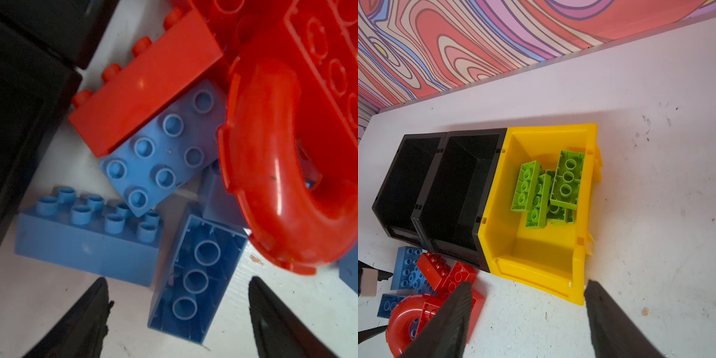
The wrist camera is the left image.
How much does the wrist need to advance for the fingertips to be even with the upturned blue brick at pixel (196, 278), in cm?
1.2 cm.
